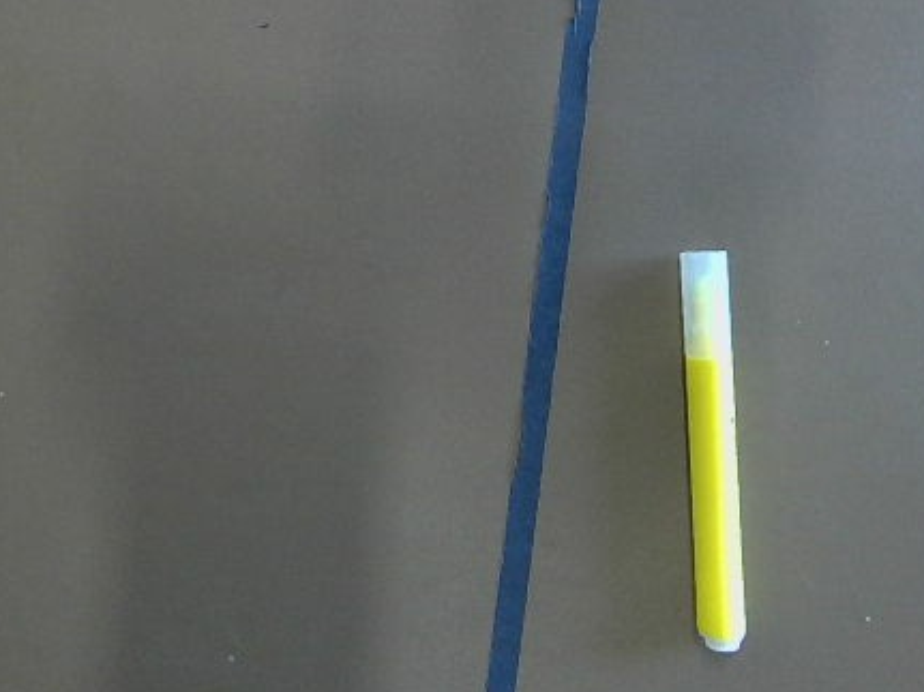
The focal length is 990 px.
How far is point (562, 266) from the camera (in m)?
0.342
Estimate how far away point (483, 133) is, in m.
0.344
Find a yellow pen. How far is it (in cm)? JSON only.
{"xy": [708, 333], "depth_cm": 33.5}
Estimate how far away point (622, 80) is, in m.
0.343
